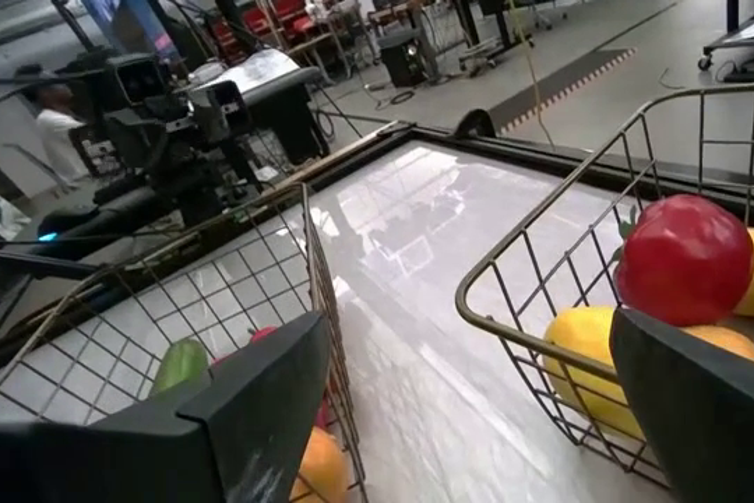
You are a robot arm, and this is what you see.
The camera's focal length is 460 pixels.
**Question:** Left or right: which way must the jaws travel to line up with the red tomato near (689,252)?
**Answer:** Right

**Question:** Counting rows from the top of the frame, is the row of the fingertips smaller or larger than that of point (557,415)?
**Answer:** Smaller

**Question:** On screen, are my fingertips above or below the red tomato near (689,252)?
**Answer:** Below

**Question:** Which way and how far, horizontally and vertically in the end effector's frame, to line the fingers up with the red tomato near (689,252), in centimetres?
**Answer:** Right: 11.7 centimetres, down: 2.1 centimetres

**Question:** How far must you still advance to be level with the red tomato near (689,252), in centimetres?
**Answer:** Approx. 11.4 centimetres

